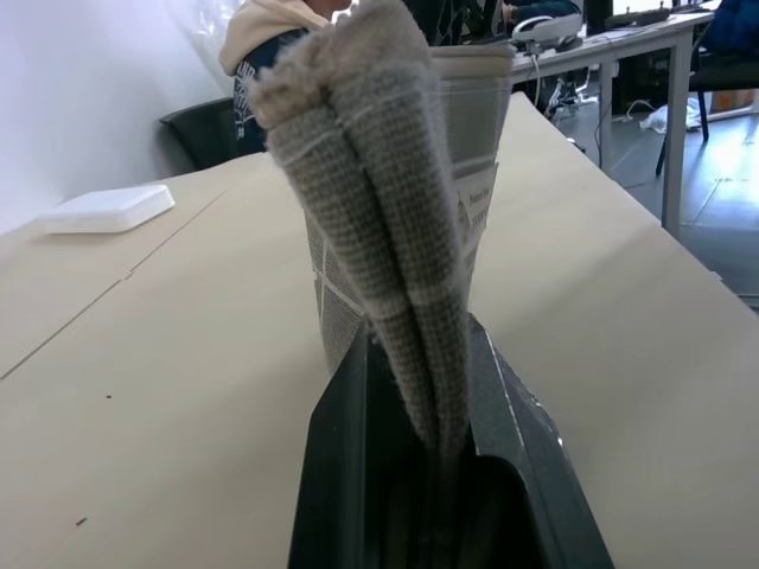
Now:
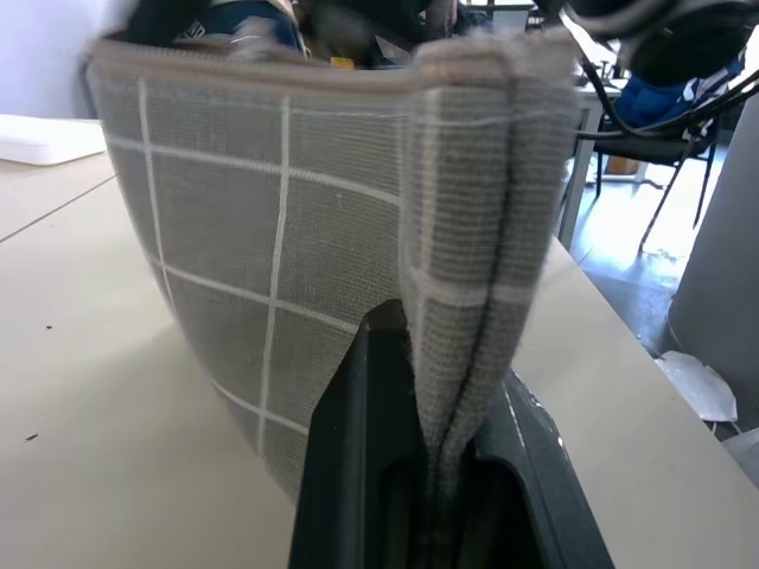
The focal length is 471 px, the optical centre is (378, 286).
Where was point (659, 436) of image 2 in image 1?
out of view
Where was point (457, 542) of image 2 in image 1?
on the gripper
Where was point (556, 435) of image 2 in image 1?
on the gripper
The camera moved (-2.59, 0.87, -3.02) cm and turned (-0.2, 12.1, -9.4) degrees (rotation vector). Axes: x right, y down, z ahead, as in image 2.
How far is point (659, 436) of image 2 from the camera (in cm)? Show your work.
Match in image 1: out of view, so can't triangulate
Depth ≈ 19.0 cm
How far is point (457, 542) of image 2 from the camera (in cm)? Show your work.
Match in image 1: it moves with the camera, so can't triangulate
Depth ≈ 6.3 cm
